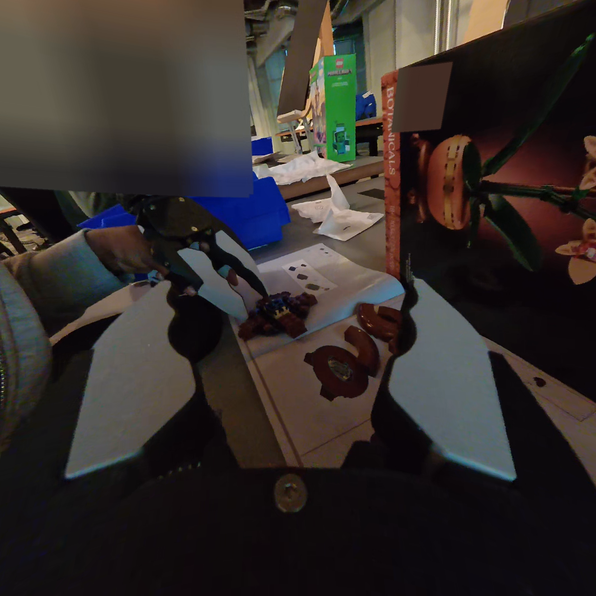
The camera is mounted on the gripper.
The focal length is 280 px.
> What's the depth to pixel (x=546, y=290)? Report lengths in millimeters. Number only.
169
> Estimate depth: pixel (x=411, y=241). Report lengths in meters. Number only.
0.265
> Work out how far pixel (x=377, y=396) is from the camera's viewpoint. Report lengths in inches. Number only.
3.0
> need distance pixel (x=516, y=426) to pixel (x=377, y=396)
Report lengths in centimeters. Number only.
3.0
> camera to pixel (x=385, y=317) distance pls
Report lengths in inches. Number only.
10.2
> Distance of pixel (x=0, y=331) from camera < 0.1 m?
No.
